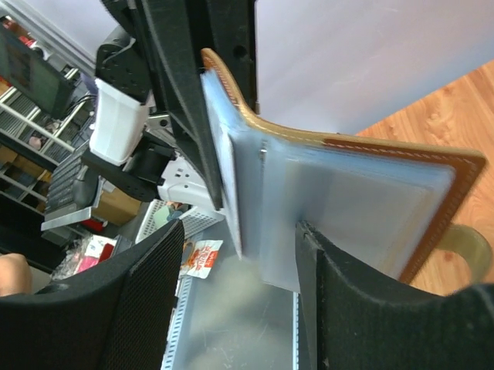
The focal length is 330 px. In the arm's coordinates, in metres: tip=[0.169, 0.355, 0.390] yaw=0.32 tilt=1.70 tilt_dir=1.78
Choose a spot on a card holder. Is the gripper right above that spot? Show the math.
Card holder: at (377, 190)
Where the gripper would land: (269, 250)
Offset right in the image ≈ 0.060 m
Offset up in the image ≈ -0.010 m (as if seen from straight overhead; perspective puts the point's pixel above the landing spot)
Image right, in the arm's axes = (cos(yaw), sin(yaw)) = (cos(0.32), sin(0.32)) = (0.949, 0.315)
Image up, in the arm's axes = (-sin(yaw), cos(yaw)) = (-0.315, 0.949)
Move = offset right × image right + offset up × image up = 0.060 × (0.949, 0.315) + (-0.010) × (-0.315, 0.949) = (0.060, 0.009) m
New position = tip + move = (0.169, 0.355) + (0.060, 0.009) = (0.229, 0.364) m
Length of the move = √(0.060² + 0.009²) = 0.061 m
Lined up (within 0.02 m)? 0.061 ≥ 0.02, so no
